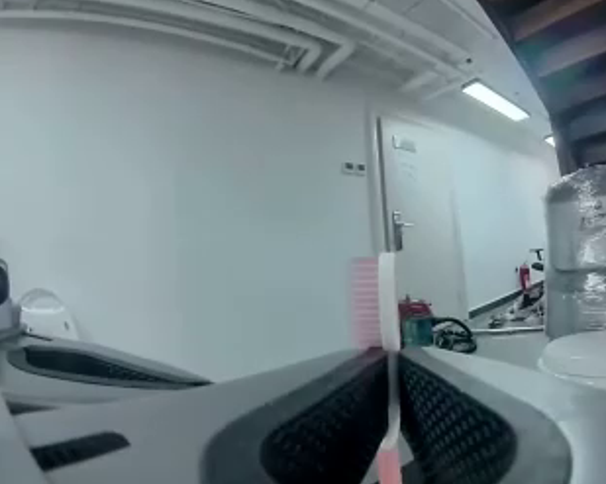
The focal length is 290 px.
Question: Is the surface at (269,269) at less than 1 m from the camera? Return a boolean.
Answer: False

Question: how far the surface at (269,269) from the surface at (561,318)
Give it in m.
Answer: 1.73

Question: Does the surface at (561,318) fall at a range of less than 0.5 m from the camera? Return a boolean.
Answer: False

